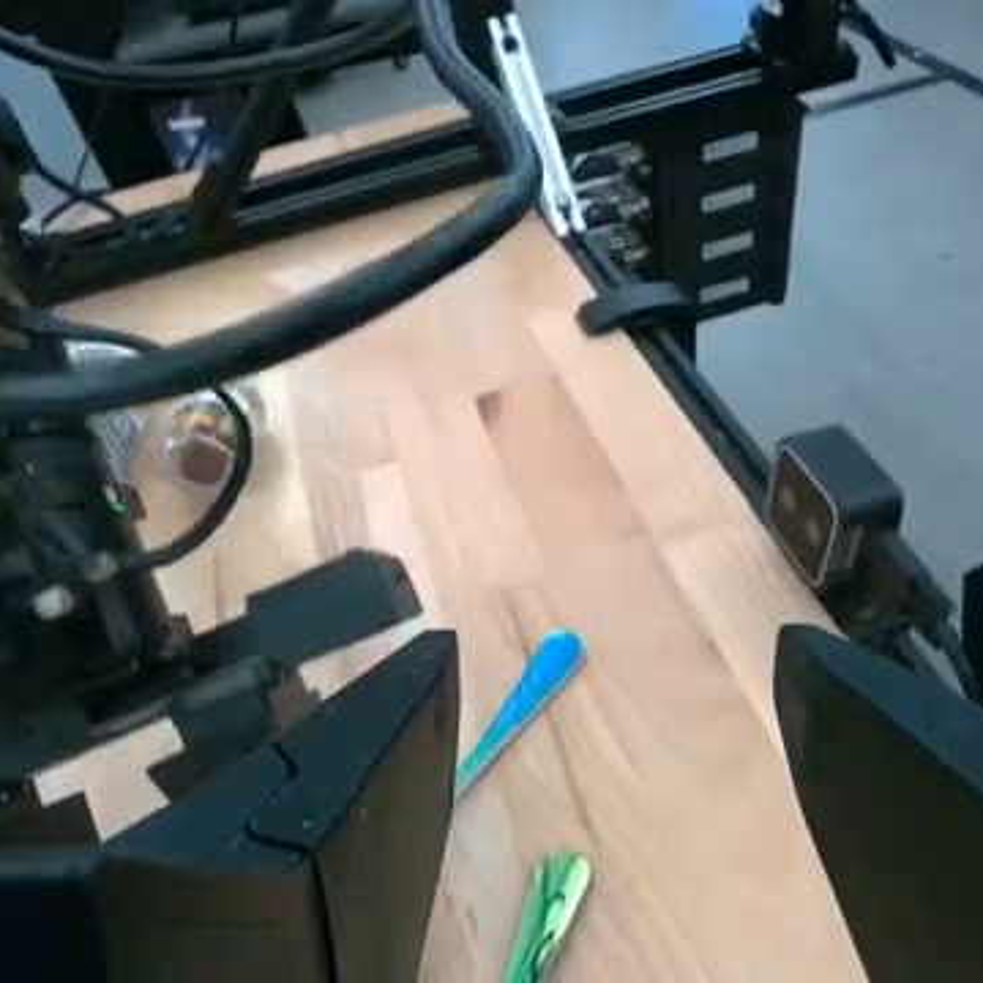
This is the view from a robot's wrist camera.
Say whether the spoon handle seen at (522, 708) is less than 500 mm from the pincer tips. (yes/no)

yes

